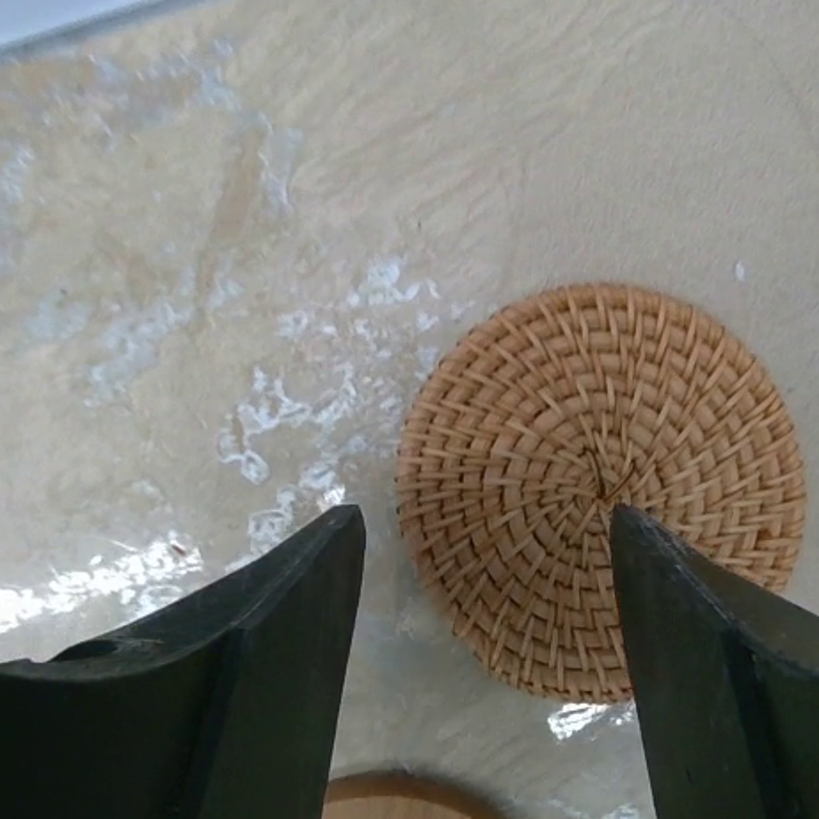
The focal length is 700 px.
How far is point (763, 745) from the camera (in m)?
0.067
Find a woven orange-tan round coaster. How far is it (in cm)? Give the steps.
Pixel: (594, 398)
Edges: (432, 596), (759, 366)
Size in the image = √((759 − 432)² + (596 − 366)²) = 400 px
Real size ≈ 9.6 cm
Distance from the camera = focal length × real size ÷ size in the image = 700 × 9.6 ÷ 400 = 16.8 cm
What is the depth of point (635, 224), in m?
0.172
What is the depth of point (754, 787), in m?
0.070
